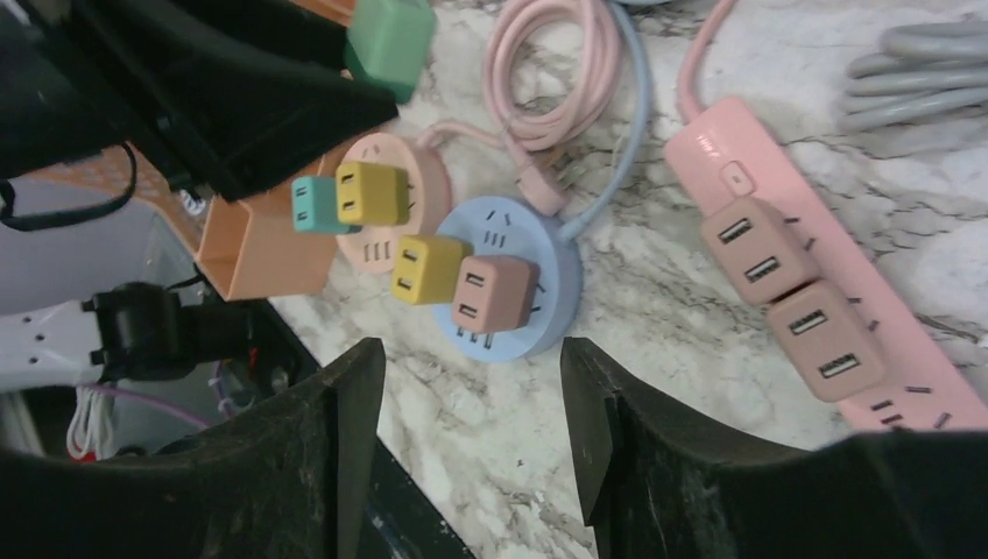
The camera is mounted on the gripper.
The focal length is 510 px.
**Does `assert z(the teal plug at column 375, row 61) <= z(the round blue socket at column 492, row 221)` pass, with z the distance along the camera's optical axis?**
yes

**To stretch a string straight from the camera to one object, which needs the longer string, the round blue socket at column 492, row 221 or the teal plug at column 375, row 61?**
the round blue socket

